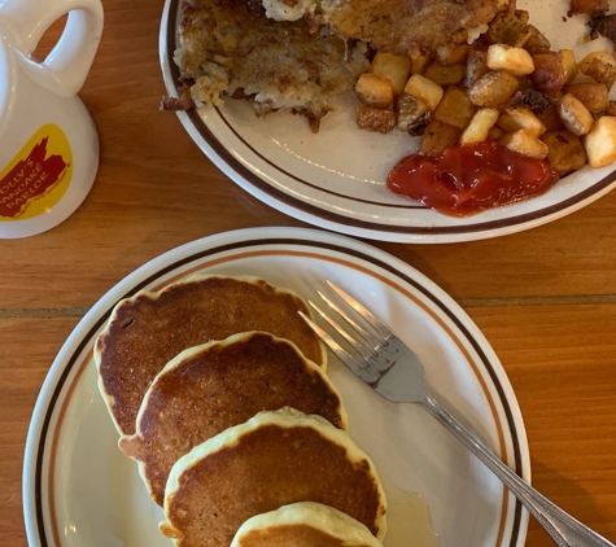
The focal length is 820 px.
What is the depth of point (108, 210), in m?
0.423
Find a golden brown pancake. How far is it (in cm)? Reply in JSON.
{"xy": [188, 327], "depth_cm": 38.6}
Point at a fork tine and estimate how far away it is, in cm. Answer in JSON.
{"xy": [341, 353], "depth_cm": 39.7}
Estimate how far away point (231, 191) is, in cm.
42.7
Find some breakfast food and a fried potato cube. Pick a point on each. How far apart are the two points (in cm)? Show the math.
Breakfast food: at (223, 397), depth: about 36.6 cm
Fried potato cube: at (493, 88), depth: about 40.8 cm
Offset in the image plane: about 19.6 cm
Depth offset = 40.8 - 36.6 = 4.2 cm
Distance = sqrt(offset in the image plane^2 + depth offset^2) = sqrt(19.6^2 + 4.2^2) = 20.0 cm
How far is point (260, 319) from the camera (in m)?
0.390
